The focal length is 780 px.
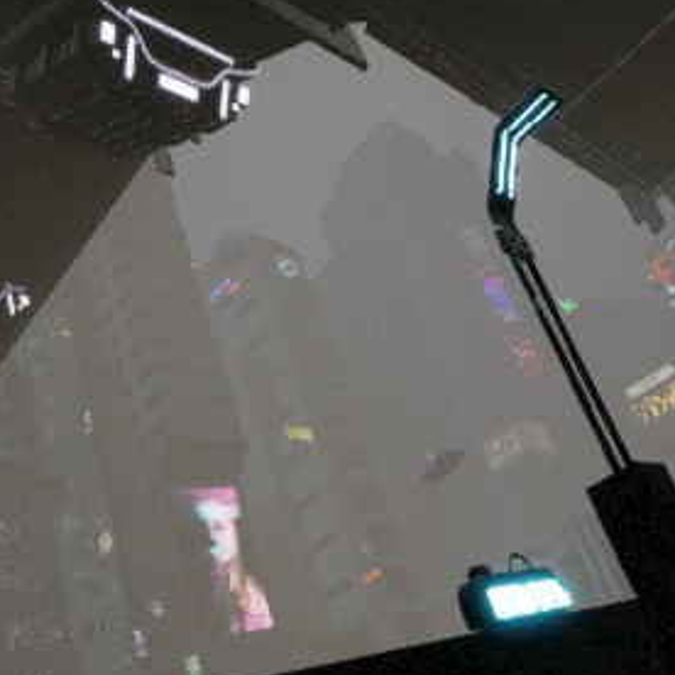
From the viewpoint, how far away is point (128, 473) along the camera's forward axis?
240 feet

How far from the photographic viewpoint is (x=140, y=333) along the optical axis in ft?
250

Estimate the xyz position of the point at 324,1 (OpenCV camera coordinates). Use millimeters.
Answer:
(-217, -6116, 15489)

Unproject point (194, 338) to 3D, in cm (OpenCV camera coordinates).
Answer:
(-1443, 60, 8071)

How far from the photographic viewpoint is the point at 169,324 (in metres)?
79.9

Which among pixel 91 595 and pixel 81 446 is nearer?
pixel 91 595

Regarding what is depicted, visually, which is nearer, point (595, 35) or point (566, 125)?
point (595, 35)

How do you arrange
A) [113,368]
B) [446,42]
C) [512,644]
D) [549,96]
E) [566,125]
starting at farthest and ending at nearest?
[113,368], [566,125], [446,42], [549,96], [512,644]

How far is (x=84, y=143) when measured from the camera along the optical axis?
1790 cm

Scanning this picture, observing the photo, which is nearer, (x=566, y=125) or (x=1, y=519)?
(x=566, y=125)

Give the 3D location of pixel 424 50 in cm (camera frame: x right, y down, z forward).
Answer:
(191, -605, 1775)

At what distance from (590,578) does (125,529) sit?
41.7m

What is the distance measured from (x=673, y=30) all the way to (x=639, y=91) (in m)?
1.72

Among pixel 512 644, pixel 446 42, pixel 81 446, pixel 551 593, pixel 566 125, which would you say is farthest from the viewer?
pixel 81 446

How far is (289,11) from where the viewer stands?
15.4 m

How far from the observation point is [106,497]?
71.1m

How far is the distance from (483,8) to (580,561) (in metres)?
60.7

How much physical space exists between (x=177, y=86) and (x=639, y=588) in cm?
1281

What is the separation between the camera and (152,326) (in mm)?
77851

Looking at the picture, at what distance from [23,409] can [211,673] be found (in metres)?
28.9

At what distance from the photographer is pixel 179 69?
621 inches

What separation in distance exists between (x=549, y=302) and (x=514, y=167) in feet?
5.19

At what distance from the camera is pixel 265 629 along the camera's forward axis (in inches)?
2701
